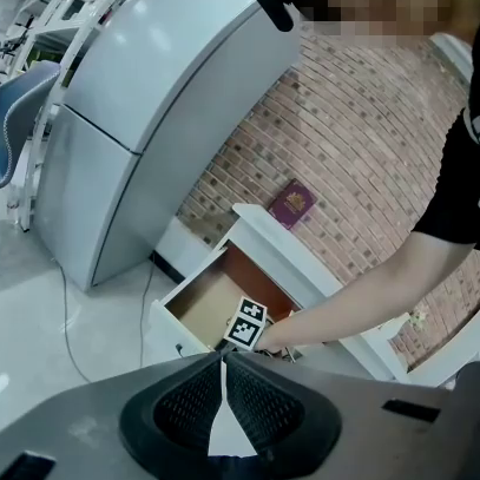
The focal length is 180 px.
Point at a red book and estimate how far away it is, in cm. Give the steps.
Pixel: (295, 201)
Edges: (280, 193), (302, 215)
Size in the image = √((302 − 280)² + (215 − 193)²) = 31 px
Physical size ≈ 15.4 cm
Distance = focal length × physical size / size in the image = 180 × 15.4 / 31 = 89.4 cm
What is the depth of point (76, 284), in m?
0.72
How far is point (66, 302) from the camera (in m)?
0.64
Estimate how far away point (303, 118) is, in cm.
70.1
